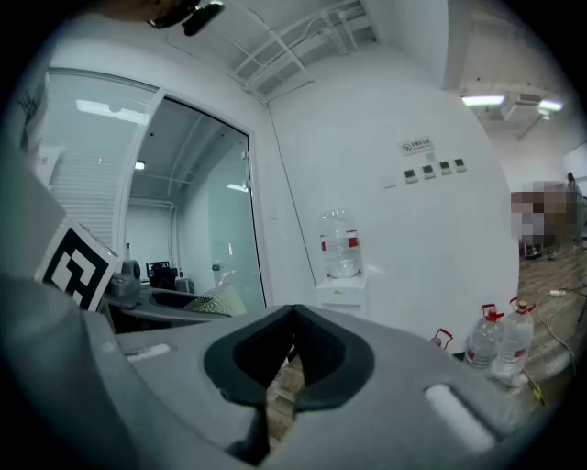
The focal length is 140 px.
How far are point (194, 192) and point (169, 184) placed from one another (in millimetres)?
994

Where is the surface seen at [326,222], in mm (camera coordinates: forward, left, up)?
(875, -211, 80)

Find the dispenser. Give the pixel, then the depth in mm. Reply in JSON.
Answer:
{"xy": [341, 274], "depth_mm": 844}

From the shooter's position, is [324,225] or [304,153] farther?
[304,153]

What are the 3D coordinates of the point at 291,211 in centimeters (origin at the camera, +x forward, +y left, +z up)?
(128.2, 2.8, 22.0)

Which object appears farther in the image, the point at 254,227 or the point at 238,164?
the point at 238,164

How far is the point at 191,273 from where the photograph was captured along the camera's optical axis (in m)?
2.68

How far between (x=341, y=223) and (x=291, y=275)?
2.354 ft

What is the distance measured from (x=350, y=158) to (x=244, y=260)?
1265 millimetres

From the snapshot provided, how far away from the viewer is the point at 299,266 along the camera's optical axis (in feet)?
4.03

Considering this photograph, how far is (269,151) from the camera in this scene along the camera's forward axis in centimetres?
140.4

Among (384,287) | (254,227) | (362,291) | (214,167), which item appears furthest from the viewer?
(214,167)

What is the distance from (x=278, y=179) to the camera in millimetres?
1371

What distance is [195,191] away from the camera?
2.54 metres

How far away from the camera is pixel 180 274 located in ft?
9.69

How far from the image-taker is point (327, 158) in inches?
42.89

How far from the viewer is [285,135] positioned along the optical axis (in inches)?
52.70

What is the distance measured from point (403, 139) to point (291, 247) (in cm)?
130.0
